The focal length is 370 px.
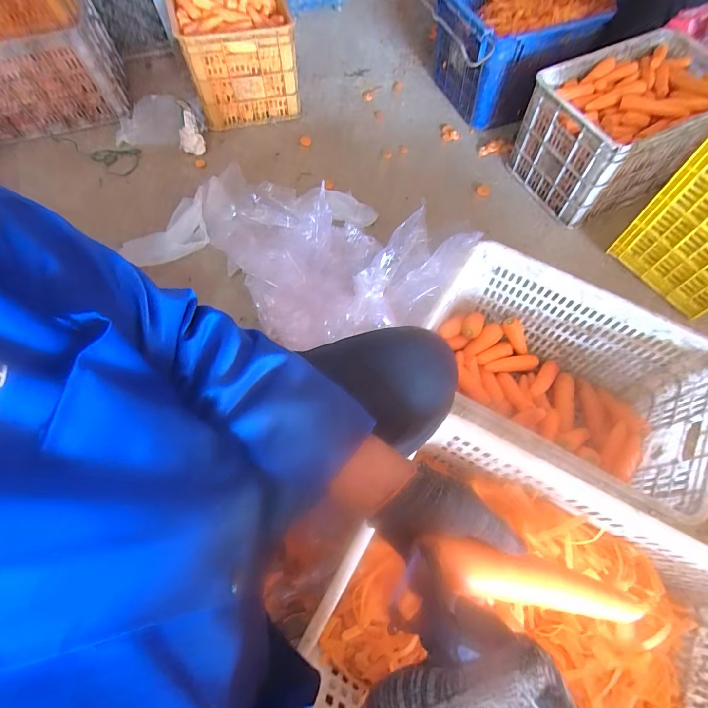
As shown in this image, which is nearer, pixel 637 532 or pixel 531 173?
pixel 637 532

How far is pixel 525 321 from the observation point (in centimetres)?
86.9

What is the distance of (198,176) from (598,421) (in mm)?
1373

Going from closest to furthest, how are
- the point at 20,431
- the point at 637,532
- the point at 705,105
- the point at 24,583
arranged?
the point at 24,583, the point at 20,431, the point at 637,532, the point at 705,105

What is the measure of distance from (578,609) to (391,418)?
9.40 inches

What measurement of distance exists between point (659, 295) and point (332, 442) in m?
1.151

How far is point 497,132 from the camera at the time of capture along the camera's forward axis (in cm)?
132.1

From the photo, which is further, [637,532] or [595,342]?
[595,342]

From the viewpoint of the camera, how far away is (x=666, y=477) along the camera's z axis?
24.84 inches

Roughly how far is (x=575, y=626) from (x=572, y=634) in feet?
0.043

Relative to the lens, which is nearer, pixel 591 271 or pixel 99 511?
pixel 99 511

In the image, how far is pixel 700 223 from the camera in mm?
857

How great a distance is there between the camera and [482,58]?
1.082 metres

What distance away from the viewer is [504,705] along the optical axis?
0.186 meters

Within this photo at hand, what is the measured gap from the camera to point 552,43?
1.109m

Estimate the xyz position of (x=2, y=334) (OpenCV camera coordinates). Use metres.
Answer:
(-0.165, -0.008, 0.182)

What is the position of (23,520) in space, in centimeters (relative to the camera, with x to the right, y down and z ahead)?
(-13.2, 6.7, 14.9)

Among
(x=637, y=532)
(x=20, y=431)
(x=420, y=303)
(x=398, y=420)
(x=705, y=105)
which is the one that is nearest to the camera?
(x=20, y=431)

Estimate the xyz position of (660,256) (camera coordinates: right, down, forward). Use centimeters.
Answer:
(81.9, -25.7, 97.2)

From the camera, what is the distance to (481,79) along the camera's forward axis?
1145 millimetres

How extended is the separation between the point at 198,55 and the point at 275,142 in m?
0.292

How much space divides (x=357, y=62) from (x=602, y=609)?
1.900 m

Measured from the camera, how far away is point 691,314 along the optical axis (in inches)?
38.34
